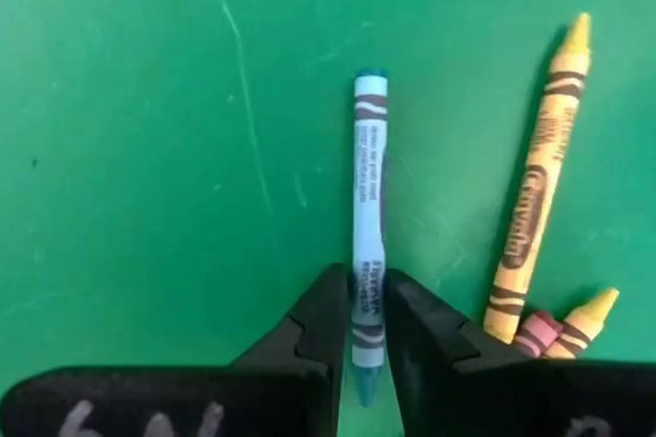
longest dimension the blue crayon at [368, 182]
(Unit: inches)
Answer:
3.6
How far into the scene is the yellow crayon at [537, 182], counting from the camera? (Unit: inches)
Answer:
4.2
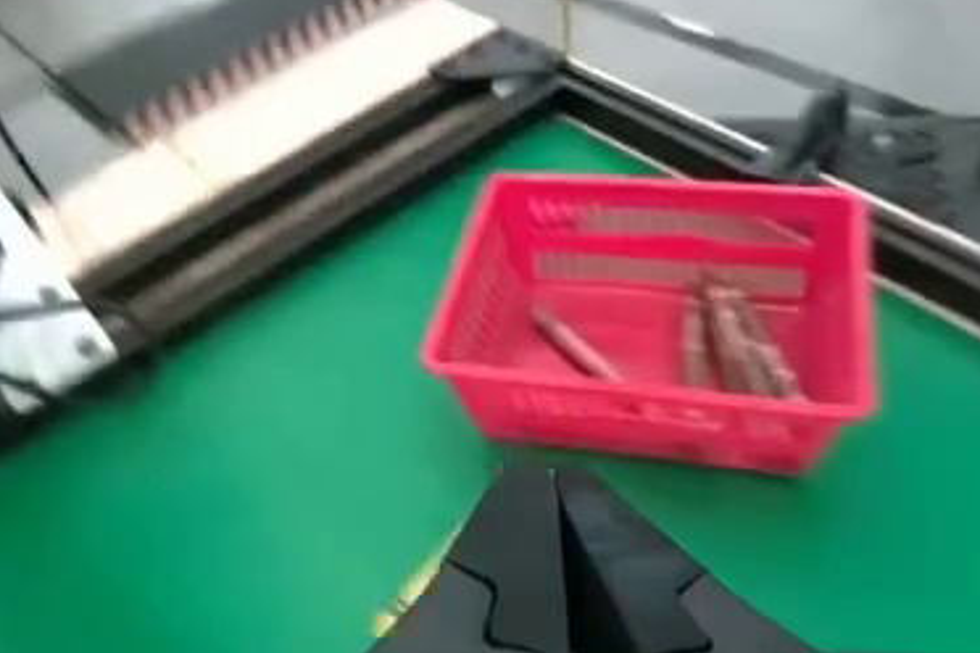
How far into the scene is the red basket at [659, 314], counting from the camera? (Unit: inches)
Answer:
15.0
